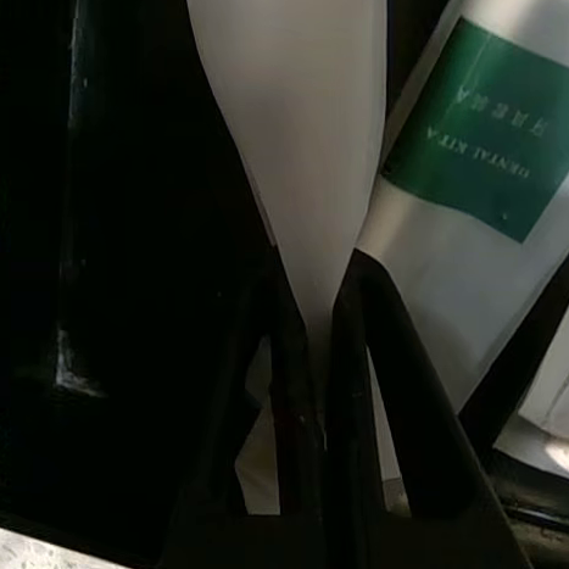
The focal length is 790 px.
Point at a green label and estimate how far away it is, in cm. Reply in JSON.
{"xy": [507, 116], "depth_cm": 12.6}
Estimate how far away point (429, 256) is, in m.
0.14
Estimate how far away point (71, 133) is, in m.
0.16
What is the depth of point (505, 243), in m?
0.13
